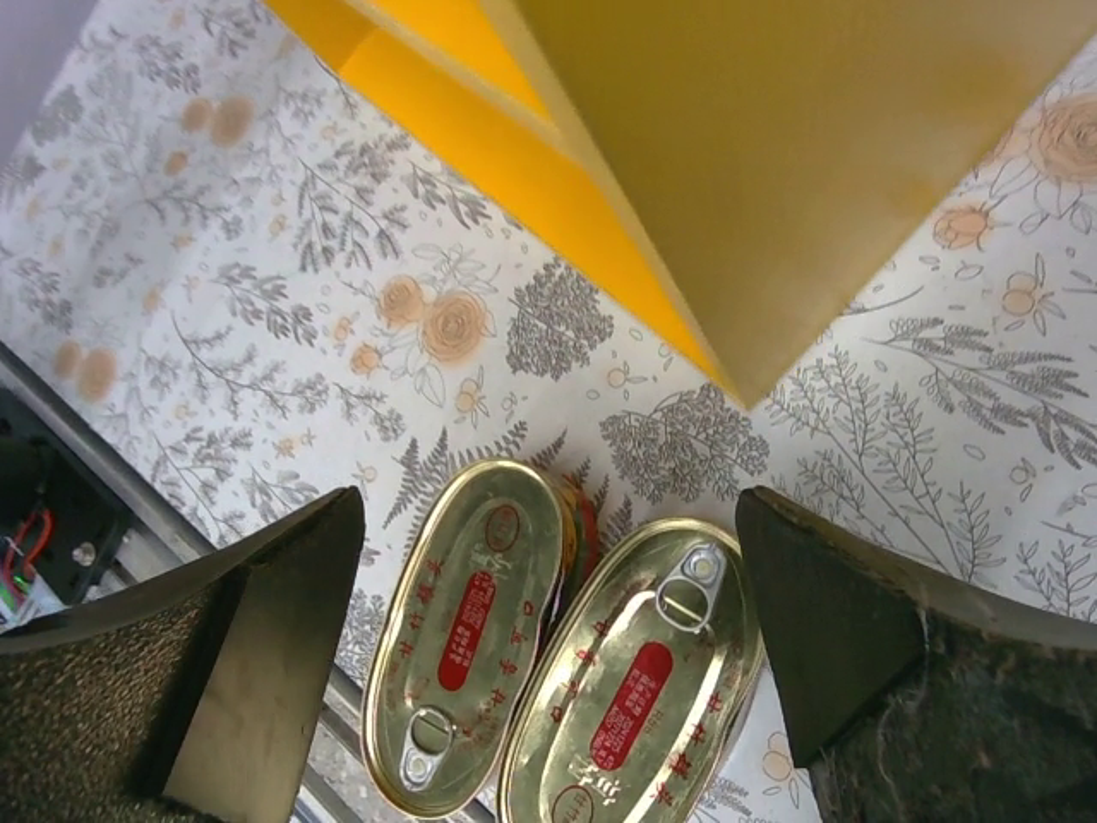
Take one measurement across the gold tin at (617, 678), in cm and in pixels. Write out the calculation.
Real size ≈ 7.1 cm
Edge pixels: (548, 648), (731, 727)
Apparent size = √((731 - 548)² + (727 - 648)²) = 199 px
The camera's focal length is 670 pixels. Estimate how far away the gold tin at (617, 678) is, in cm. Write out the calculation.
Depth = focal length · real size / apparent size = 670 · 7.1 / 199 = 23.9 cm
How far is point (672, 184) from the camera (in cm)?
14.0
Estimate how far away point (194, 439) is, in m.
0.417
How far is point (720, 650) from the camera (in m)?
0.235
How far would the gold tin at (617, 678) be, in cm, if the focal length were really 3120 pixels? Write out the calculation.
Depth = focal length · real size / apparent size = 3120 · 7.1 / 199 = 111.3 cm
